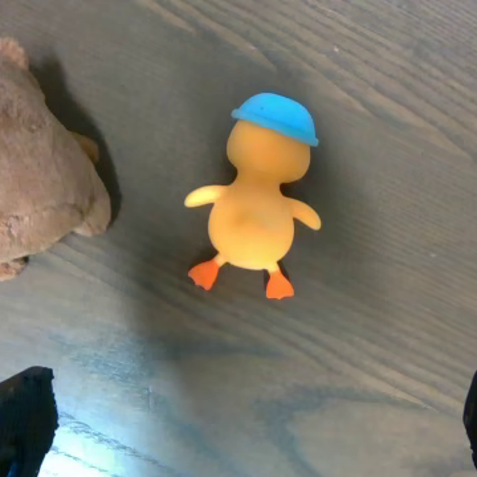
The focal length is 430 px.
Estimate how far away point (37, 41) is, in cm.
27.1
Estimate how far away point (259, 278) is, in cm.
26.9
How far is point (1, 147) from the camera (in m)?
0.177
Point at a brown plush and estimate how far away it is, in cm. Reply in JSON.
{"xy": [0, 187], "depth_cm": 17.9}
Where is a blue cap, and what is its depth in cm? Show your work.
Position in the image: (268, 110)
Opposite edges: (244, 102), (314, 127)
Size in the image = √((314 - 244)² + (127 - 102)²) = 74 px
Real size ≈ 4.3 cm
Depth = focal length · real size / size in the image = 430 · 4.3 / 74 = 25.0 cm
